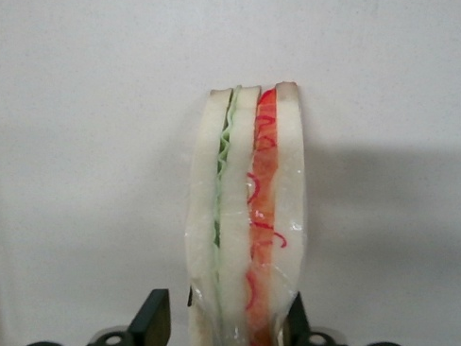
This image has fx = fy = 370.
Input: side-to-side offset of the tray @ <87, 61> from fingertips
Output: Left: 7.8cm.
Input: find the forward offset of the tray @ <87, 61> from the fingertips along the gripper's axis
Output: 5.4cm.
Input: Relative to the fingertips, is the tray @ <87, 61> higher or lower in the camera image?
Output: Higher.
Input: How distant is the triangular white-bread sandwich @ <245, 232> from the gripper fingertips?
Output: 4.4cm.
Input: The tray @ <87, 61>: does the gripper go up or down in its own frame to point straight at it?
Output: Up.
